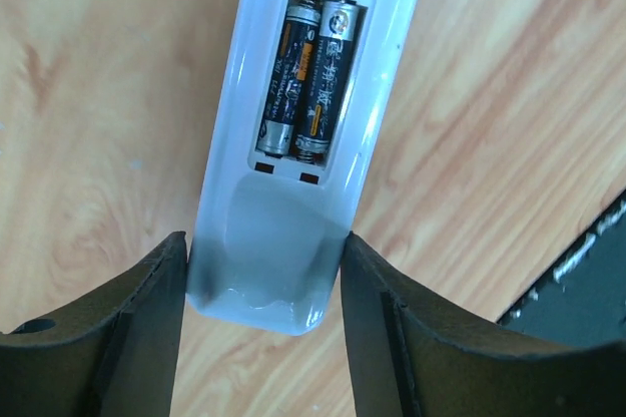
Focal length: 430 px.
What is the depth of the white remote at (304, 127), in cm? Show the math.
Real size: about 4.5 cm
Endpoints: (219, 108), (375, 143)
Size in pixels = sqrt((375 - 219)^2 + (143 - 108)^2) = 160 px
Depth = focal length * real size / size in pixels = 430 * 4.5 / 160 = 12.1 cm
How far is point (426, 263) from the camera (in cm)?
17.2
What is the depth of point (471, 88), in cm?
14.4
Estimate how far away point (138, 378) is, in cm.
8.6
